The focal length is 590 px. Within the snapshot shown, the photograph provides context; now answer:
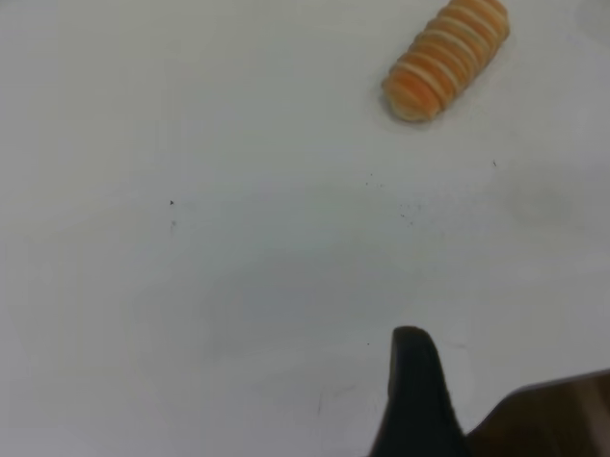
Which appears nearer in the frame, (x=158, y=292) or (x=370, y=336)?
(x=370, y=336)

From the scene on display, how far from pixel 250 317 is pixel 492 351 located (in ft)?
0.585

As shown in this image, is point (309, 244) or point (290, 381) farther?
point (309, 244)

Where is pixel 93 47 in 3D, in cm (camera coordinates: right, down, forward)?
(-20.5, -17.6, 58.3)

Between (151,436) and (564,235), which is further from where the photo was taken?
(564,235)

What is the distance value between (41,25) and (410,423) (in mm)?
626

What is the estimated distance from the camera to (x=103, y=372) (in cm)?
43.3

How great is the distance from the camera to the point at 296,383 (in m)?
0.419

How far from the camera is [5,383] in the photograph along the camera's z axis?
1.426 feet

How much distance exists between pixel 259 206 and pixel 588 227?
261 millimetres

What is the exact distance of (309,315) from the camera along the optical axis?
1.451 feet

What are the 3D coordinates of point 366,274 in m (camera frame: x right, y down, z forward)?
(0.048, 0.036, 0.455)

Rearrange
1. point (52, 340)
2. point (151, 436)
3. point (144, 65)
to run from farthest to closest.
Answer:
point (144, 65) → point (52, 340) → point (151, 436)

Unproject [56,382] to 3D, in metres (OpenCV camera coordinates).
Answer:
(-0.180, 0.112, 0.432)

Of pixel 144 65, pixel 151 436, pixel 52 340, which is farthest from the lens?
pixel 144 65

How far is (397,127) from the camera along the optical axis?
20.41 inches

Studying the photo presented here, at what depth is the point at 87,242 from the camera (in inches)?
19.04

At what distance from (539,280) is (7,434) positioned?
15.72 inches

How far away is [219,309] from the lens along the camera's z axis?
0.449 m

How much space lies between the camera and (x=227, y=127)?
0.530m

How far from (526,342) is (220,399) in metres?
0.222

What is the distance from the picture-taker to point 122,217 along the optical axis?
0.493 meters
